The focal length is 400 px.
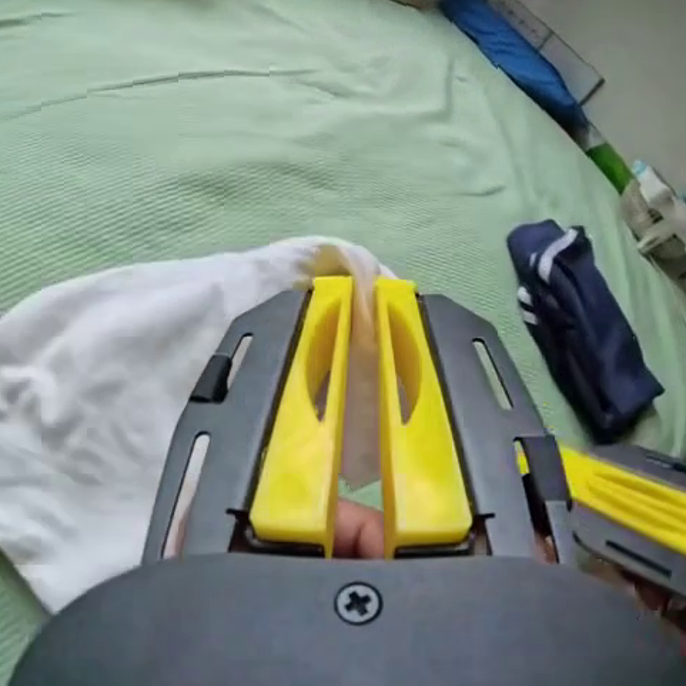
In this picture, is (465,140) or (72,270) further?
(465,140)

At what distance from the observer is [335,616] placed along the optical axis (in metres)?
0.051

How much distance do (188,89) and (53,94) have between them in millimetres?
196

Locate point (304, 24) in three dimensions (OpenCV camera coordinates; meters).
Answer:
(-0.100, -0.734, 0.744)

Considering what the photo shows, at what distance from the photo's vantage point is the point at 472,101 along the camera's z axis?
2.715 ft

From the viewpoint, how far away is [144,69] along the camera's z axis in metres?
0.470

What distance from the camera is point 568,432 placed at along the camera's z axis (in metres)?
0.457

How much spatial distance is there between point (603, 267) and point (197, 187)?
2.426ft

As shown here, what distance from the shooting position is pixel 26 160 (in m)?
0.333

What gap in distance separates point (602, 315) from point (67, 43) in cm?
95.6

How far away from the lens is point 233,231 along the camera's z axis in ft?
1.353

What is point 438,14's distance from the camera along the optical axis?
1.195 m

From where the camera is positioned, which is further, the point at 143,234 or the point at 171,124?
the point at 171,124

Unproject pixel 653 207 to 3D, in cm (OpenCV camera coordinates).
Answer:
(76.7, -31.7, 76.2)

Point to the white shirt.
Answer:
(90, 405)

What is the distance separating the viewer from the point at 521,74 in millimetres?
1047

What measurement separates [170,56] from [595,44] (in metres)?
1.404

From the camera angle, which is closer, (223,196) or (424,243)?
(223,196)
